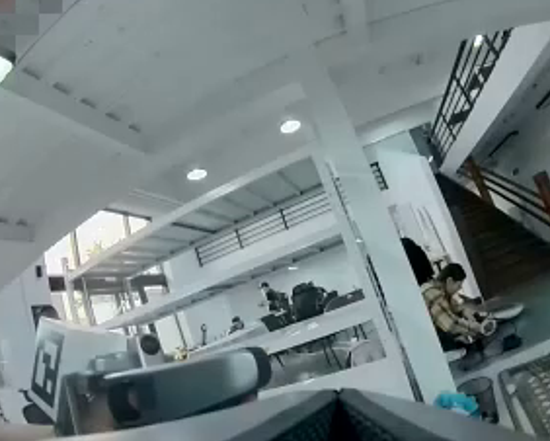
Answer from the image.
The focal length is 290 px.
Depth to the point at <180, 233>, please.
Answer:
6.5 feet
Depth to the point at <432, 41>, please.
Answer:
6.3 feet
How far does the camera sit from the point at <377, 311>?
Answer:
4.0 feet
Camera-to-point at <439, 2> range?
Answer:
5.8 feet
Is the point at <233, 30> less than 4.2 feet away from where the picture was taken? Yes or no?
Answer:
no
